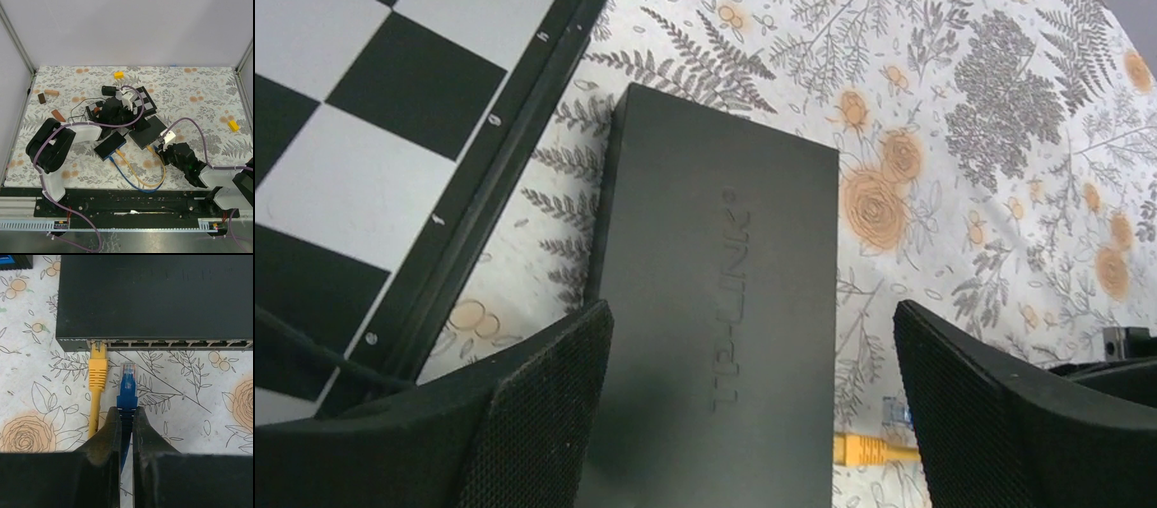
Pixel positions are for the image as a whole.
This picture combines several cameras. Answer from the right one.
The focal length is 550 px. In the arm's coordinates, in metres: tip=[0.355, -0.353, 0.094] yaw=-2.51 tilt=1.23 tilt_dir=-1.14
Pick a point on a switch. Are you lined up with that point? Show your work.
Switch: at (718, 309)
Going straight down, the gripper lands at: (680, 330)
Error right in the image ≈ 0.015 m
Error up in the image ≈ 0.009 m
Image right, in the arm's axes = (cos(yaw), sin(yaw)) = (cos(-2.51), sin(-2.51)) = (-0.807, -0.590)
Image up, in the arm's axes = (-sin(yaw), cos(yaw)) = (0.590, -0.807)
Move = error right × image right + error up × image up = 0.015 × (-0.807, -0.590) + 0.009 × (0.590, -0.807) = (-0.007, -0.016) m
New position = tip + move = (0.355, -0.353) + (-0.007, -0.016) = (0.348, -0.369) m
Distance to move = √((-0.007)² + (-0.016)²) = 0.017 m
Lined up (within 0.02 m)? 0.017 < 0.02, so yes
